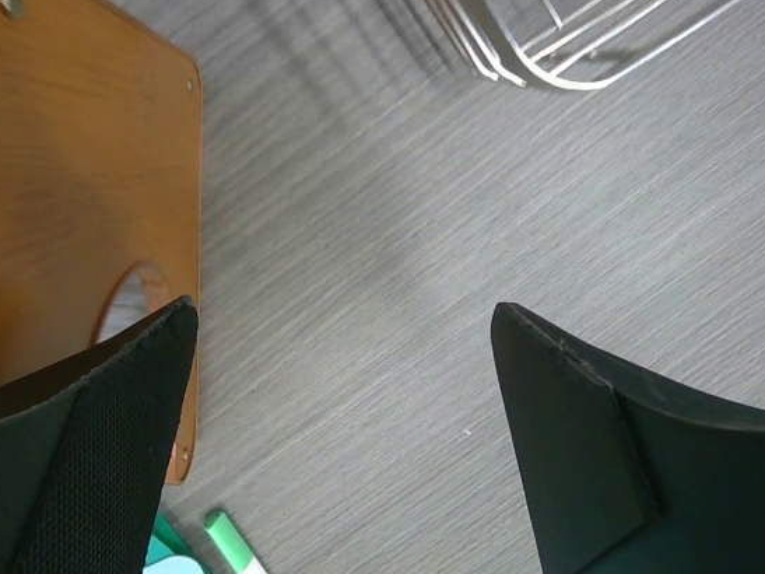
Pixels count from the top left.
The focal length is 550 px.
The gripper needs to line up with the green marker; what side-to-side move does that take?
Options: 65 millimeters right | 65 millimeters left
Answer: 65 millimeters left
